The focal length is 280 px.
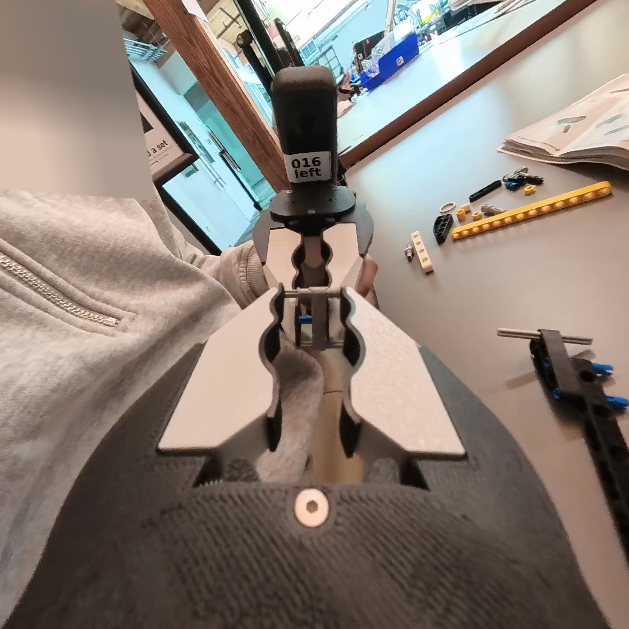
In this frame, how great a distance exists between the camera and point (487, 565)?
4.4cm

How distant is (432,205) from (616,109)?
161 millimetres

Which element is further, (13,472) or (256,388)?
(13,472)

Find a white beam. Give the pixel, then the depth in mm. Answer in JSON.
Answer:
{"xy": [422, 251], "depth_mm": 268}

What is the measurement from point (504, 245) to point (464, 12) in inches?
199.42

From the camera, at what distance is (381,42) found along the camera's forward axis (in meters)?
1.528

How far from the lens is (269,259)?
0.646 ft

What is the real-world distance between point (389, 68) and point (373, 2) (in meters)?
4.448

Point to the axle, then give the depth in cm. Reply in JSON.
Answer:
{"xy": [312, 292], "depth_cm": 15.1}

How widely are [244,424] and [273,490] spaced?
0.062 ft

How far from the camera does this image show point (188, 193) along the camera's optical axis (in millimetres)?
3950

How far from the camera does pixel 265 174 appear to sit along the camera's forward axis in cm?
180.1

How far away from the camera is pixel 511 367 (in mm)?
155

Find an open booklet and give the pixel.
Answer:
(595, 122)

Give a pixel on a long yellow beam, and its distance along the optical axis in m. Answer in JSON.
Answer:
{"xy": [530, 209], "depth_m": 0.222}

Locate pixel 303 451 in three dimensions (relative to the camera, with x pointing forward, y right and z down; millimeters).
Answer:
(177, -7, 86)

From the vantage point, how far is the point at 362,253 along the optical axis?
0.629ft

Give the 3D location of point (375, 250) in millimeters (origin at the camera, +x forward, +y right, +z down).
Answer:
(334, 73, -76)

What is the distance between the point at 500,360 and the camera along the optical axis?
0.525 feet

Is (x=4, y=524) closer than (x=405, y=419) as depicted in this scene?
No

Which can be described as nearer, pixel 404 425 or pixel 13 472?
pixel 404 425
